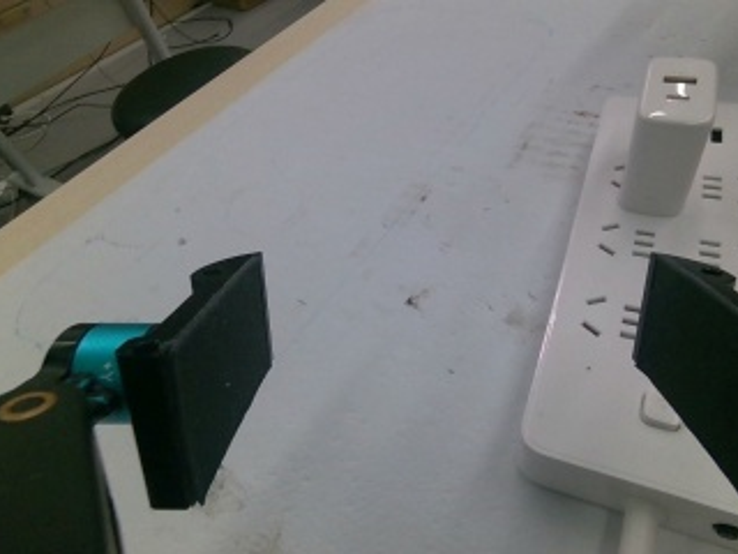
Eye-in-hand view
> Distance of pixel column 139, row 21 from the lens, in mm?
Its depth is about 1701 mm.
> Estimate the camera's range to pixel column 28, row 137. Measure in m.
The camera is 2.014 m from pixel column 28, row 137.
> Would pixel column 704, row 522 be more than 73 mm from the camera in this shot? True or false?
True.
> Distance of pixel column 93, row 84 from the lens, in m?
2.214 m, roughly.
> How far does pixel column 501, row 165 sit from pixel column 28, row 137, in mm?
About 2248 mm apart.
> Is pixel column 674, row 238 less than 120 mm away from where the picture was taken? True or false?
False.
